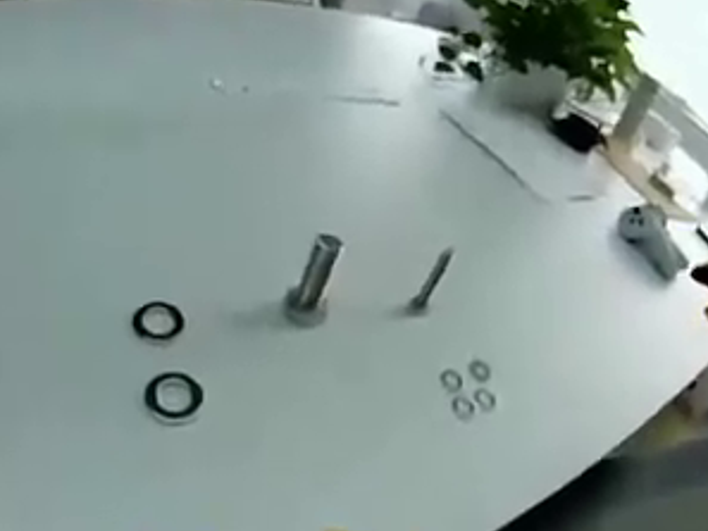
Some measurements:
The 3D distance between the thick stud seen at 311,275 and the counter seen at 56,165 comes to 27.9 cm.
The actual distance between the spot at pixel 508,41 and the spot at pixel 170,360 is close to 98.8 cm.
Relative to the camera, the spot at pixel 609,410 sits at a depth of 41.7 cm.
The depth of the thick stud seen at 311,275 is 34.6 cm.
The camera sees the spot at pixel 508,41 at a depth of 98.5 cm.
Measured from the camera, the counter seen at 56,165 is 41.4 cm away.
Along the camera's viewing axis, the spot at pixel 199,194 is 44.4 cm out.
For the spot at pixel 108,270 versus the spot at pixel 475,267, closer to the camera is the spot at pixel 108,270.
